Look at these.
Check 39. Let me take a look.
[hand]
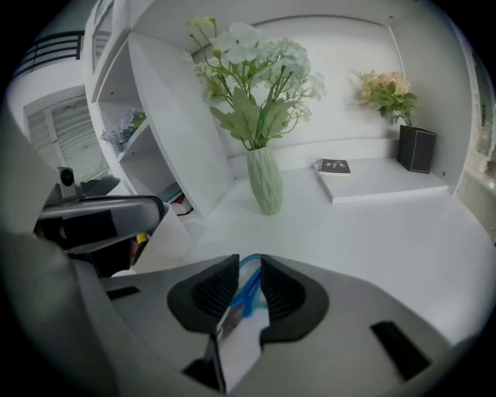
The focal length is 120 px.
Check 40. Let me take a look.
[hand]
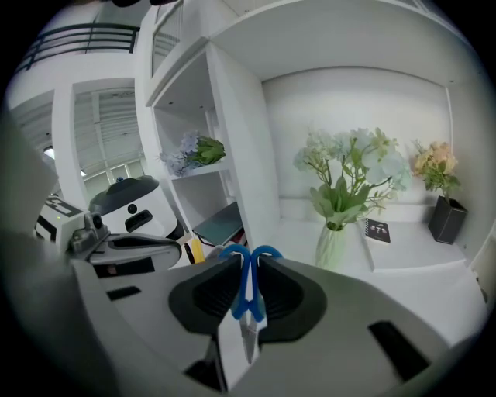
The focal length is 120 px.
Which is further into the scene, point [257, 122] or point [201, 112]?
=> Point [201, 112]
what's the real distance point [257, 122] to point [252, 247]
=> 12.2 in
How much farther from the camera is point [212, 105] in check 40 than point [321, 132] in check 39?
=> 3.2 in
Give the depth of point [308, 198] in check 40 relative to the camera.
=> 15.5 in
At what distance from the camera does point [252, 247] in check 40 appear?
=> 10.7 in
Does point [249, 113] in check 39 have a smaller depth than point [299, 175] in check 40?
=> Yes
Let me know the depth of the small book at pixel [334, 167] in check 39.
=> 10.6 in
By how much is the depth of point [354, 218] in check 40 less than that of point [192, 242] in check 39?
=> 3.4 in
